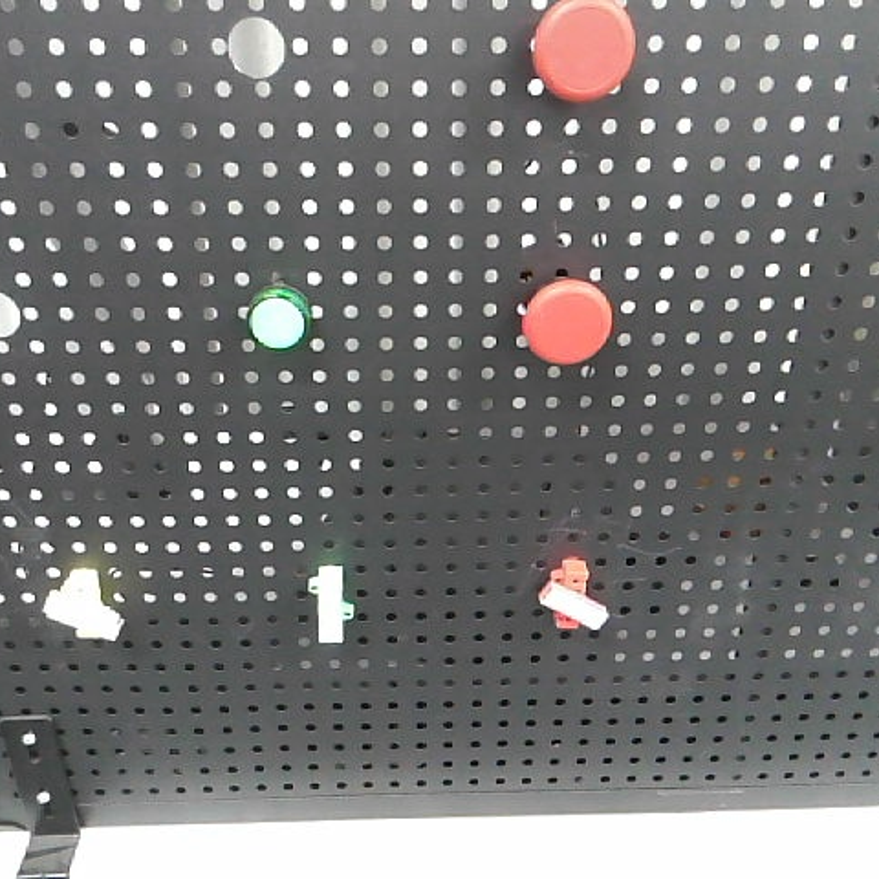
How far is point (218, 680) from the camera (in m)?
0.503
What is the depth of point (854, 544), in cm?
47.7
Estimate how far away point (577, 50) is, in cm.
34.2
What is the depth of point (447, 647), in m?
0.493
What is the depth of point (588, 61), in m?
0.344
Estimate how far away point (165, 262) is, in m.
0.394
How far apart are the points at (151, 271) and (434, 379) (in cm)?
13.6
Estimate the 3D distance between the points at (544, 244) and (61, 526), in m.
0.277
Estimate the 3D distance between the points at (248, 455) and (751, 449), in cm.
25.0
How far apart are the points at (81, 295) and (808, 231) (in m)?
0.325
